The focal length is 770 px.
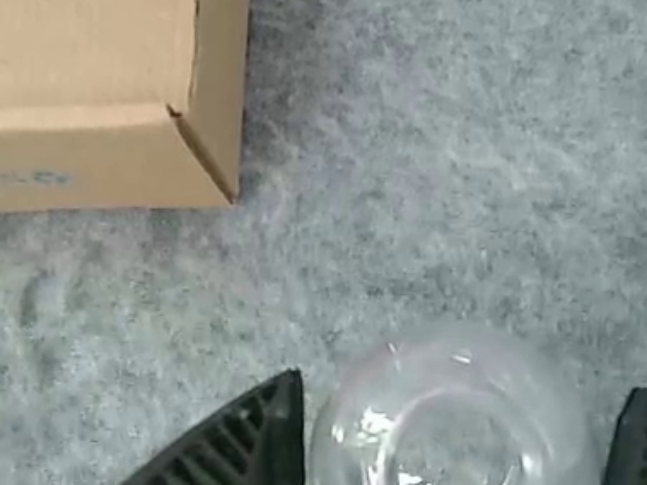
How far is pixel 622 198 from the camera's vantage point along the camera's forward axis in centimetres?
20.2

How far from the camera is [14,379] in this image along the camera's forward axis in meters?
0.21

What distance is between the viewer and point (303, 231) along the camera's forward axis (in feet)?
0.69

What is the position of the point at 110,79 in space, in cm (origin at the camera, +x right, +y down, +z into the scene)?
(-6.2, -4.8, 23.3)

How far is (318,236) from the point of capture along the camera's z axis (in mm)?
210

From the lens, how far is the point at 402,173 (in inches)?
8.39

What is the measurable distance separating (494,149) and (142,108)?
0.10 m

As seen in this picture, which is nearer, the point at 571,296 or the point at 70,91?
the point at 571,296

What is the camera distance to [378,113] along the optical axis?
0.22 m

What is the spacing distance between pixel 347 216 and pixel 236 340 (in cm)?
4.5

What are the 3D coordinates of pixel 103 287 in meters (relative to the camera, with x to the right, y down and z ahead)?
(-0.059, 0.012, 0.213)

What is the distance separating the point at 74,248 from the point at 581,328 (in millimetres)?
138

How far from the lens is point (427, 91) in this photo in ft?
0.72

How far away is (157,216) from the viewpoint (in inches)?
8.55

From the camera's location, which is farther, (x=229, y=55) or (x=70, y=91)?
(x=70, y=91)

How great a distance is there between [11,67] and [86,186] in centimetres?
6.7

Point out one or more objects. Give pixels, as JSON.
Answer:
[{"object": "upright uncapped bottle", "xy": [442, 461]}]
